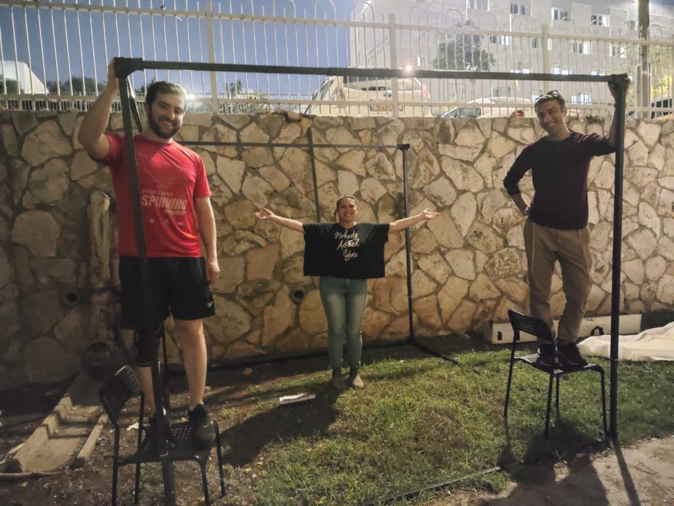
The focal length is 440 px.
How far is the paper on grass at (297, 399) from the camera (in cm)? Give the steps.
Opposite edges: (278, 401), (315, 395)
Actual size: about 27.2 cm
Apparent size = sqrt((315 - 278)^2 + (401 - 395)^2) = 37 px
Depth = focal length * actual size / apparent size = 440 * 27.2 / 37 = 323.5 cm
